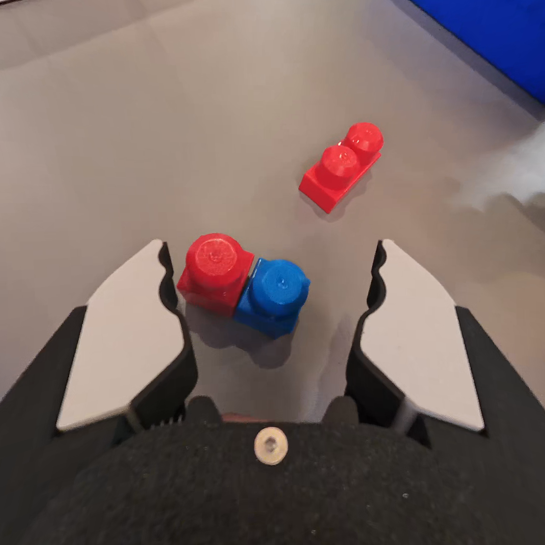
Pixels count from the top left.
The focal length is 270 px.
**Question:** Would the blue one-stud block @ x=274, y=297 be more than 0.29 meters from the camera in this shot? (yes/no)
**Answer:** no

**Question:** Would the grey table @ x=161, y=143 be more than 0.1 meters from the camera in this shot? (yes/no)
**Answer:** yes

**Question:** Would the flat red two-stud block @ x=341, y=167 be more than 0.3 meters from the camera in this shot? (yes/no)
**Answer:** no

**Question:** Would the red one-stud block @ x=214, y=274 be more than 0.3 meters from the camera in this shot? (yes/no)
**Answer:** no

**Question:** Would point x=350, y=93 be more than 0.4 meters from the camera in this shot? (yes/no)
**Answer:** no

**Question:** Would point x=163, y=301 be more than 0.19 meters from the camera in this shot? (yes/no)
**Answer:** no

